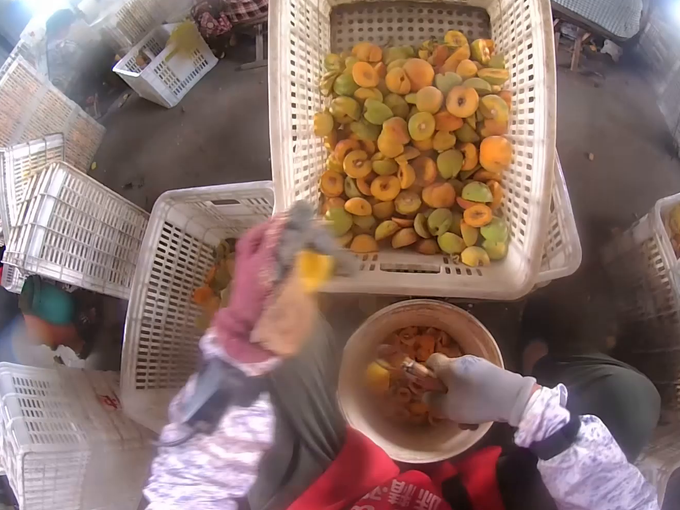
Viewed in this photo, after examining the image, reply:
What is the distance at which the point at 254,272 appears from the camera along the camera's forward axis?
24.5 cm

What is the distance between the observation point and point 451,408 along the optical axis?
27.9cm

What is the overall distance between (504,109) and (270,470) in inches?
22.70

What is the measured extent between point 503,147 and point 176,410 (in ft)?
1.74

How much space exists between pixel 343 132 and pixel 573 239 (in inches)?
17.55

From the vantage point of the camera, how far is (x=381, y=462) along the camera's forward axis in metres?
0.36

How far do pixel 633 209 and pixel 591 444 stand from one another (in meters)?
0.91

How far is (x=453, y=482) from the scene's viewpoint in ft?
1.04

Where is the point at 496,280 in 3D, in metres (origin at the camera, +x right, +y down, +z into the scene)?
(0.220, 0.034, 0.411)

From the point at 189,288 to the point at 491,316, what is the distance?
29.84 inches

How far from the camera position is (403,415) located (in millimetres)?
658

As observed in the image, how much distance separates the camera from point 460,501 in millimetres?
276

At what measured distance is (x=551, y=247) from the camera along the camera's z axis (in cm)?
49.5

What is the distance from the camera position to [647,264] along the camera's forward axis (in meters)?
0.44

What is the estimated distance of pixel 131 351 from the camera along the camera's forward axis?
0.57 metres

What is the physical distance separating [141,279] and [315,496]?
571 mm

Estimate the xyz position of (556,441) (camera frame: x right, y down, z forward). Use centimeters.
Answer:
(19.4, 16.6, 20.1)

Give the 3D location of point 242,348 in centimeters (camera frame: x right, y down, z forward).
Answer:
(-8.2, 7.6, 24.9)
